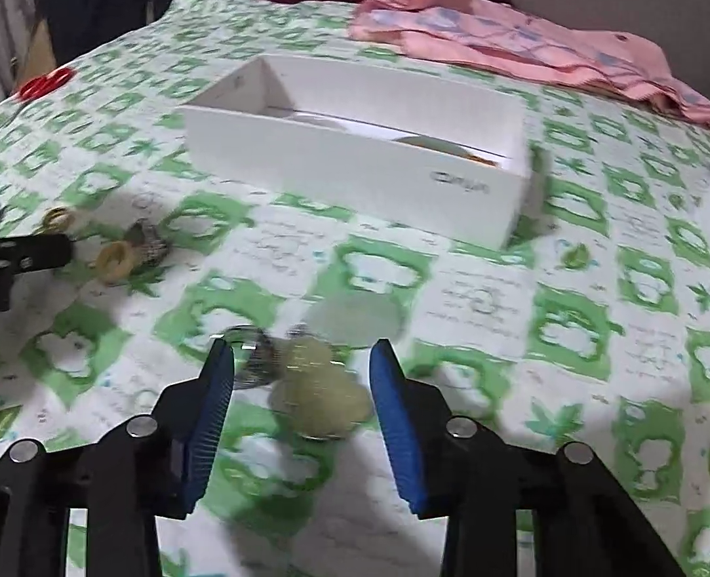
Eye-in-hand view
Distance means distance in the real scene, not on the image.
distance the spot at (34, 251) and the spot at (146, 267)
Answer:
2.3 inches
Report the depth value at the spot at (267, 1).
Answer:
21.1 inches
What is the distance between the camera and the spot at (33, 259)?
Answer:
5.7 inches
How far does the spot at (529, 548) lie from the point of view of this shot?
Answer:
4.1 inches
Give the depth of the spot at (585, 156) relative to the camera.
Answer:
10.0 inches
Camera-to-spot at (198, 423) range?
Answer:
3.1 inches
